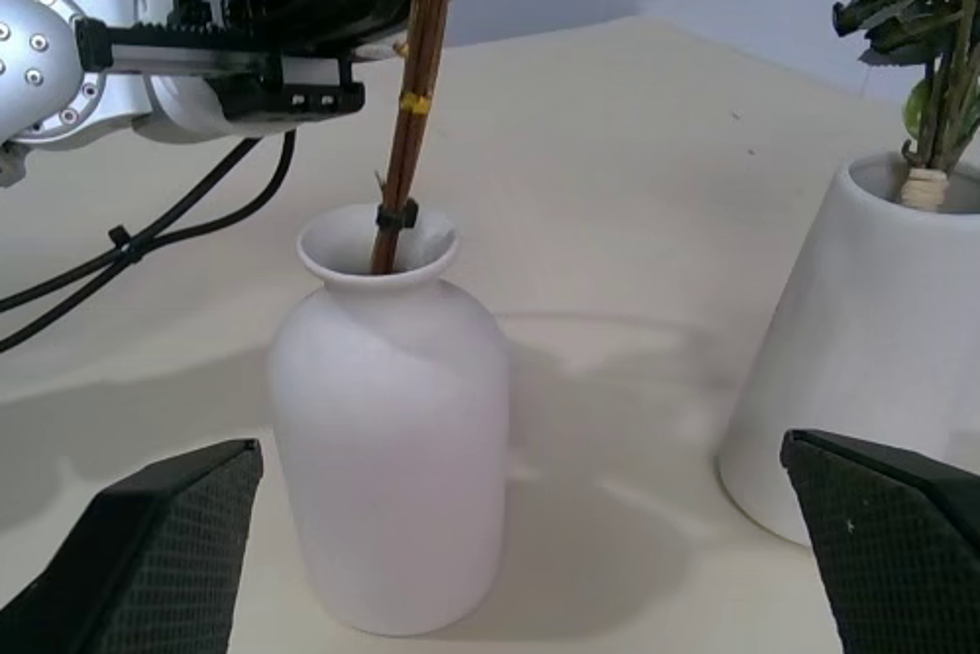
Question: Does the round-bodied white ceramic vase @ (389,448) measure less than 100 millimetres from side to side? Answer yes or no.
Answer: yes

